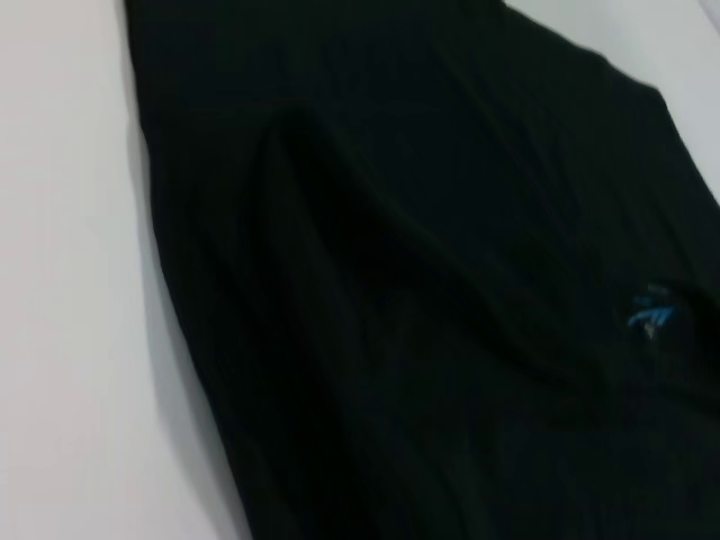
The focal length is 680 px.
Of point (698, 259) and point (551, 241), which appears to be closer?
point (551, 241)

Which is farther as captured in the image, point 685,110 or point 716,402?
point 685,110

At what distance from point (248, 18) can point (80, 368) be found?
0.189m

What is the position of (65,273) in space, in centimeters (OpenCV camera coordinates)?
(-8.1, 0.0, 19.6)

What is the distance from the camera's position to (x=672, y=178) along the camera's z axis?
52.7 cm

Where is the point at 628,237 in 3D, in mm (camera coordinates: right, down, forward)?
(172, -22, 431)

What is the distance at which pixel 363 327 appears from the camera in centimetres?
25.1

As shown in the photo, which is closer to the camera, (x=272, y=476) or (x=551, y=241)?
(x=272, y=476)

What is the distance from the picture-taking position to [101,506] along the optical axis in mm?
170

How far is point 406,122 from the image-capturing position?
1.149 ft

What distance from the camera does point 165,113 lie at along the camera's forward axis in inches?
9.79

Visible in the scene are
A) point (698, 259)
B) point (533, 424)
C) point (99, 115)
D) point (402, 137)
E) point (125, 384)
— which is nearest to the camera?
point (125, 384)

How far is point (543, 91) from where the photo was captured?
470mm

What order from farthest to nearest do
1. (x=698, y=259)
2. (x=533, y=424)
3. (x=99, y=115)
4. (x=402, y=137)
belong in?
(x=698, y=259) > (x=402, y=137) > (x=533, y=424) > (x=99, y=115)

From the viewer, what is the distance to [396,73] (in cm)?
36.8

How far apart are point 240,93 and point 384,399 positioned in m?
0.136

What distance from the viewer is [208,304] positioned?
219mm

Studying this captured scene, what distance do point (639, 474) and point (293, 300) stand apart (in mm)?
185

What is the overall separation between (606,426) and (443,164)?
0.483 ft

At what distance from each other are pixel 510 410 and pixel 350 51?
0.644 ft

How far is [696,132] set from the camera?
2.120 ft

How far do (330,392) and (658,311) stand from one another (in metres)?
0.262

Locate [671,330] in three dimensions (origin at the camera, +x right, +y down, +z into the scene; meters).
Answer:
(0.184, 0.033, 0.400)
